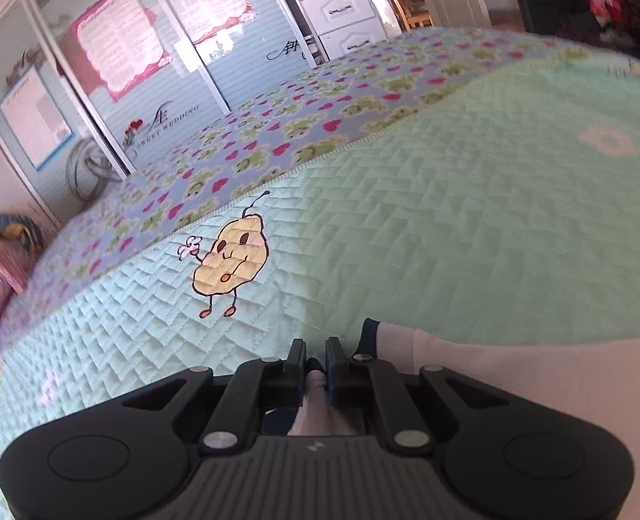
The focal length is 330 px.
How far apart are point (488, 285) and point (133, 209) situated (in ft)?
2.059

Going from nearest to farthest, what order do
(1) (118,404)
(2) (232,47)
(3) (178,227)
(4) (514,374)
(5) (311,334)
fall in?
(1) (118,404) < (4) (514,374) < (5) (311,334) < (3) (178,227) < (2) (232,47)

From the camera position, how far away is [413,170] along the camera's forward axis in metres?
0.239

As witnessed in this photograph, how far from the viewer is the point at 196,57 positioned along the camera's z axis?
4.731ft

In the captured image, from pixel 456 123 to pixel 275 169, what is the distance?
21.2cm

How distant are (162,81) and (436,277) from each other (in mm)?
1897

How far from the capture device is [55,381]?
0.244 metres

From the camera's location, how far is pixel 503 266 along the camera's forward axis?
0.146 m

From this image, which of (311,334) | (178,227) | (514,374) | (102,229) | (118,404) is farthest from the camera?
(102,229)

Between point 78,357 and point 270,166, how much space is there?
315 mm

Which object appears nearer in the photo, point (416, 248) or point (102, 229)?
point (416, 248)

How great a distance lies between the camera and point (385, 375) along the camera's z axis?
0.089 meters

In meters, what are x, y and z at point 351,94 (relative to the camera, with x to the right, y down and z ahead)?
(0.053, -0.274, 0.489)

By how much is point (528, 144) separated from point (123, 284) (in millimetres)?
420

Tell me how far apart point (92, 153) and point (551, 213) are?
2187mm

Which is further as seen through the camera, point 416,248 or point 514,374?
point 416,248

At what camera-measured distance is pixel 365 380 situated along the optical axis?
0.313ft

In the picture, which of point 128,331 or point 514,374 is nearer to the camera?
point 514,374

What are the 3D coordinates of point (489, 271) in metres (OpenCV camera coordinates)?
(0.086, 0.005, 0.149)

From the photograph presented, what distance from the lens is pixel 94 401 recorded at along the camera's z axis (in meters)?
0.197

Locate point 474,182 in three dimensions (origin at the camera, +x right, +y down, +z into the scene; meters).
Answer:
(0.105, -0.053, 0.200)

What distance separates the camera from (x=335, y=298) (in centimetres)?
18.1

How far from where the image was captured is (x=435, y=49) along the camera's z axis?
57.0 cm
